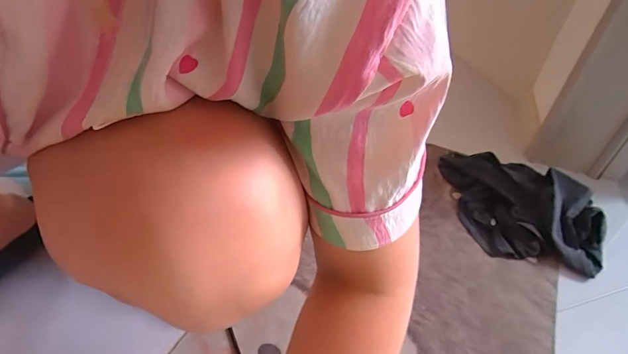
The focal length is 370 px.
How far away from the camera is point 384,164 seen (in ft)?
0.69

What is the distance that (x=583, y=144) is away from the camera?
2.449 feet

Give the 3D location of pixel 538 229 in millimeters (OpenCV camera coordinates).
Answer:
(369, 85, 608)

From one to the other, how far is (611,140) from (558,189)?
0.15 m

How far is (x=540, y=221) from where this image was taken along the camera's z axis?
612mm

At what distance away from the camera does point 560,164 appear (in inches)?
31.78

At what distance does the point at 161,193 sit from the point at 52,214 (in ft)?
0.35

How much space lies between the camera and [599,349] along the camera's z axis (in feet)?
2.52

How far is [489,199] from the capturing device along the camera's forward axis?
0.68m

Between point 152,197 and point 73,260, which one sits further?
point 73,260

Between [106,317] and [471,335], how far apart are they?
1.855ft

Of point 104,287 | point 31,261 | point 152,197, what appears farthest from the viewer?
point 31,261

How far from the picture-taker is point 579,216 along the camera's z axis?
0.64 metres

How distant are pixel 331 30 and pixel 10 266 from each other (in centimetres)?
64.4

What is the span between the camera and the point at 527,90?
90.5cm

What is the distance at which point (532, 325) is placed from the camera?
523 mm

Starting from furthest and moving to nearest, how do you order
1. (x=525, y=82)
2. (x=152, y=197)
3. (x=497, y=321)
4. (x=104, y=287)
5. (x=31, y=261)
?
(x=525, y=82) > (x=31, y=261) > (x=497, y=321) > (x=104, y=287) > (x=152, y=197)

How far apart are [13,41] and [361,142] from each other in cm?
17.5

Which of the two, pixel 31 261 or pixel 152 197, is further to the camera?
pixel 31 261

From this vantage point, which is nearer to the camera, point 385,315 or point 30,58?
point 30,58

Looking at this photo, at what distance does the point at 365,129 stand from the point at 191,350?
1.383 feet

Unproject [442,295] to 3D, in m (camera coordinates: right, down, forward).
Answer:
(0.194, 0.178, 0.558)

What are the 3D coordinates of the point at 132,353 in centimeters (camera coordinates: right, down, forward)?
(-29.3, 28.6, 60.0)
